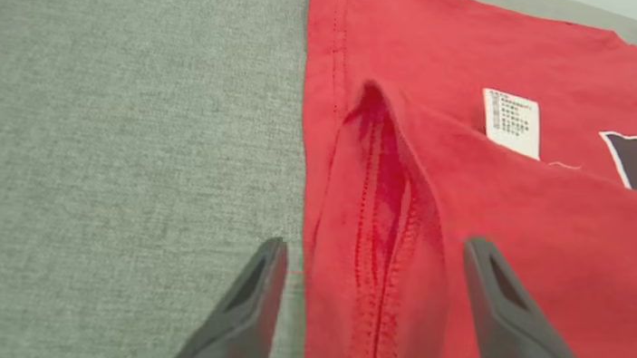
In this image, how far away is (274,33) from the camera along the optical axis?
0.21 m

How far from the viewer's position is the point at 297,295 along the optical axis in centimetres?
12.8

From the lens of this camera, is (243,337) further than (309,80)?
No

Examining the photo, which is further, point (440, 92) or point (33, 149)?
point (440, 92)

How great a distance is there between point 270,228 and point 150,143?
0.05 m

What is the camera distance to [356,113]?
0.539ft

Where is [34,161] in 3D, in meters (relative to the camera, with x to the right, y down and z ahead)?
(-0.087, -0.005, 0.145)

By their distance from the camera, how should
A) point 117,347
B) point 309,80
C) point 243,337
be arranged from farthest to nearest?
point 309,80 > point 117,347 > point 243,337

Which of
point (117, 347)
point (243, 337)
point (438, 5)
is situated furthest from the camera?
point (438, 5)

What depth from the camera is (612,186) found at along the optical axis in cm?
16.3

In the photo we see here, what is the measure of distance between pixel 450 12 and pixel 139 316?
0.740 feet

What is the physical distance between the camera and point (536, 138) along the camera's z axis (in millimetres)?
176

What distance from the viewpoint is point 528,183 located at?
6.25 inches

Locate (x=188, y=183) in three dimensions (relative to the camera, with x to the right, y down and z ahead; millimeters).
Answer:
(-42, 2, 148)

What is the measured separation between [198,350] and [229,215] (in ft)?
0.23

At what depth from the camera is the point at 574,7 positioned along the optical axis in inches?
13.98

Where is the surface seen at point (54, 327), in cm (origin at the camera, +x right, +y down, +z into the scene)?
(-6.8, 3.8, 11.5)

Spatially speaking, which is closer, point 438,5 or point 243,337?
point 243,337

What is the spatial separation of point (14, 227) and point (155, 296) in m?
0.04

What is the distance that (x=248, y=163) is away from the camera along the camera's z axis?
0.16 metres

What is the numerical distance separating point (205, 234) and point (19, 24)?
0.12 metres

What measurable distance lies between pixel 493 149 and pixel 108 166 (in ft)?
0.44

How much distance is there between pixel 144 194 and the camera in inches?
5.64
